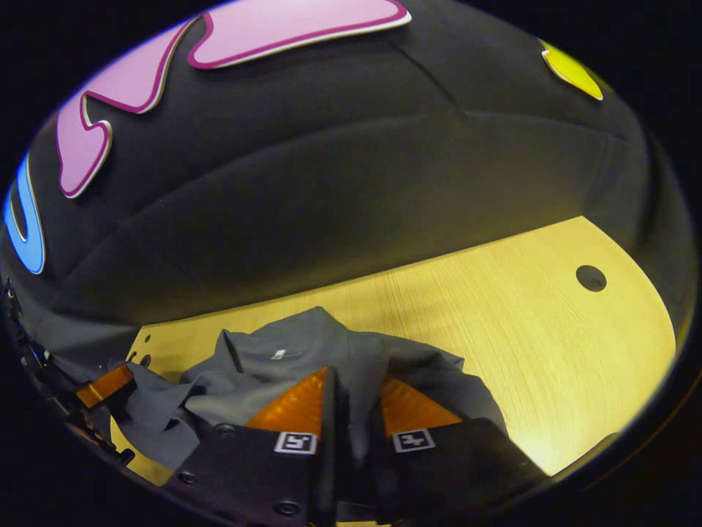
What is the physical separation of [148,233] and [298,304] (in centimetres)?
24.2

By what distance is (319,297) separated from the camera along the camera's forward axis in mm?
341

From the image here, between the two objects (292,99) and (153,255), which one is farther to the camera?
(153,255)

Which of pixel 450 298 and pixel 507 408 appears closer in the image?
pixel 507 408

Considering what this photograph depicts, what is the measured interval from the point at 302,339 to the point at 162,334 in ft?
1.318

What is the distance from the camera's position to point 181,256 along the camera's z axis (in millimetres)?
235

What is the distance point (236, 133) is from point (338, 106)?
7.9 centimetres

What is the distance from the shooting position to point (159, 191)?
0.505ft

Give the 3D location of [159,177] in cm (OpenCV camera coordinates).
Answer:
(-17.0, -8.9, 14.2)

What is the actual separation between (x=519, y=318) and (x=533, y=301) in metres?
0.035

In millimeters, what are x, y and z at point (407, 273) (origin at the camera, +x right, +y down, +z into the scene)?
(81, 16, 328)

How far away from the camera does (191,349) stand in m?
0.335

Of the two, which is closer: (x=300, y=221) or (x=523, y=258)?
(x=300, y=221)

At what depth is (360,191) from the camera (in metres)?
0.208

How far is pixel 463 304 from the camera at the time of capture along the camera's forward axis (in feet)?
0.847

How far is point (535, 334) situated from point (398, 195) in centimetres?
22.9

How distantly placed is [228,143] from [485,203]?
274 mm

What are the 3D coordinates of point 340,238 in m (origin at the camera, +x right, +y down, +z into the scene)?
(-0.012, -0.032, 0.261)

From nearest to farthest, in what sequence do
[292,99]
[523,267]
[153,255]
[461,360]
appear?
[292,99] → [461,360] → [153,255] → [523,267]

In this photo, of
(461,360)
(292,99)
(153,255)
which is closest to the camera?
(292,99)

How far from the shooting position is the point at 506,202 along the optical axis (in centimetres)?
24.1

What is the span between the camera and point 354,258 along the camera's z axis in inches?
11.72

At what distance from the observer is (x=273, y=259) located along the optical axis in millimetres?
274
